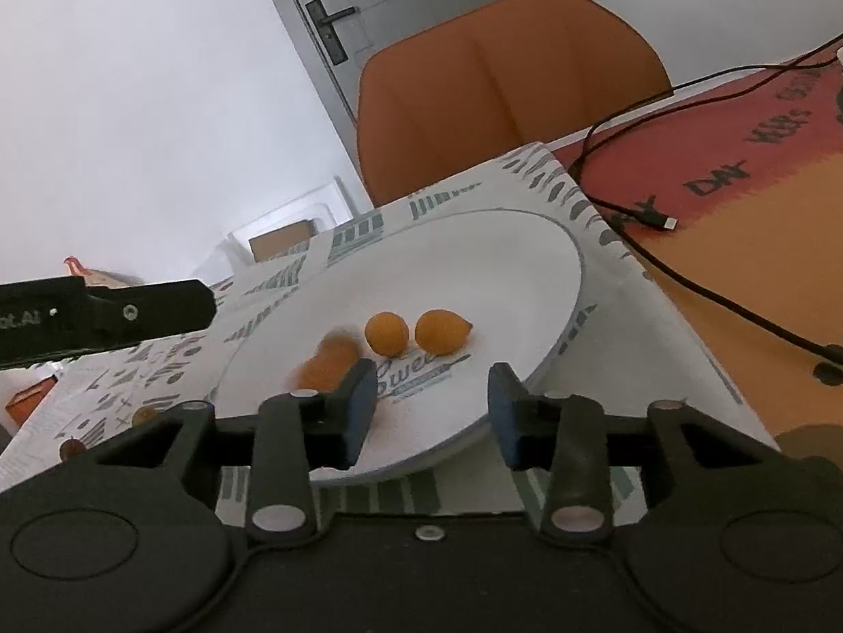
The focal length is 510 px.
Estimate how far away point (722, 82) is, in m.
0.478
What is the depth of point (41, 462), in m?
0.340
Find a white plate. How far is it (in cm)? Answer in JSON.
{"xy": [503, 269], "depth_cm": 27.8}
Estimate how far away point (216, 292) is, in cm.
53.5
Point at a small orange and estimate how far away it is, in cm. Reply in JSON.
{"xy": [386, 330], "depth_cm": 26.7}
